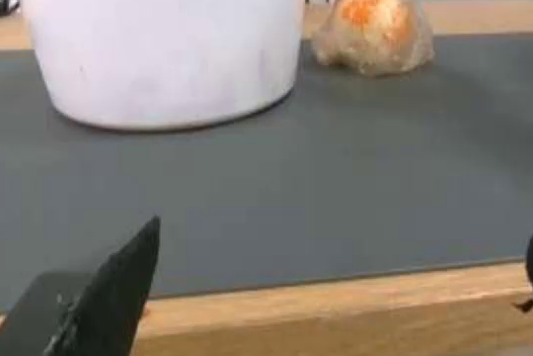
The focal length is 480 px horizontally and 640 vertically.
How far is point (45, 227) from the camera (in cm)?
23.7
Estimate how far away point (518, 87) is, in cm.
40.8
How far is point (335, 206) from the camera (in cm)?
25.6
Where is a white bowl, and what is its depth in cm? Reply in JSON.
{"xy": [165, 23], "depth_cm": 29.0}
